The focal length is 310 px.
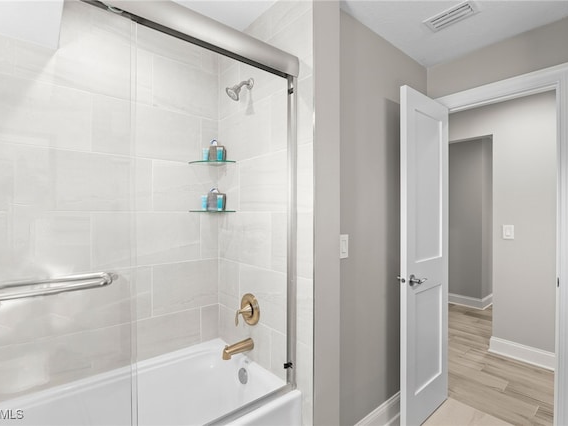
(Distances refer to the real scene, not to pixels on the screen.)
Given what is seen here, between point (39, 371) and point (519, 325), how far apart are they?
3664 millimetres

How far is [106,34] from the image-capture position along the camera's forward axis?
0.99 metres

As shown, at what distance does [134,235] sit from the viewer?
1.06 meters

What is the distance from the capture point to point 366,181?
1.87 meters

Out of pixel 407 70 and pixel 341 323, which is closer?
pixel 341 323

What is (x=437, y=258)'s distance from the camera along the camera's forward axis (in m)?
2.12

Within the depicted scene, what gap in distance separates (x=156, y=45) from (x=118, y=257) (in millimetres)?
1060

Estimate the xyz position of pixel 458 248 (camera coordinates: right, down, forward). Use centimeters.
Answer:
(252, 51, 459)

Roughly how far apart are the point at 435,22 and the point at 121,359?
227 cm

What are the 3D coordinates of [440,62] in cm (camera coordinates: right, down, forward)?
(114, -110, 231)

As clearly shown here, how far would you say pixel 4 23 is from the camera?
0.85m

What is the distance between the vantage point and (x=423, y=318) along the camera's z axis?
2006 millimetres

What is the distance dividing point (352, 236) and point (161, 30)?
1335 millimetres

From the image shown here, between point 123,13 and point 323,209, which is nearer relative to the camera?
point 123,13

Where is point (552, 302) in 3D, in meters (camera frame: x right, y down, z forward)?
(2.38, 0.80, 2.84)

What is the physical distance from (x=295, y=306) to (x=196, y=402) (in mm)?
802

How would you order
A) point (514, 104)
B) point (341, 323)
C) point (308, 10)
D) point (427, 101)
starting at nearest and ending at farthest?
point (308, 10) → point (341, 323) → point (427, 101) → point (514, 104)

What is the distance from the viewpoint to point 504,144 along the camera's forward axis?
319cm

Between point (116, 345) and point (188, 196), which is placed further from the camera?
point (188, 196)

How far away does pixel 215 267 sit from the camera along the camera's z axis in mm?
1855

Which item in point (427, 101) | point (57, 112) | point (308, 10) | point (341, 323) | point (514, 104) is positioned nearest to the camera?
point (57, 112)

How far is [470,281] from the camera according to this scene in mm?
4482

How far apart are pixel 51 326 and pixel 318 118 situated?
127cm
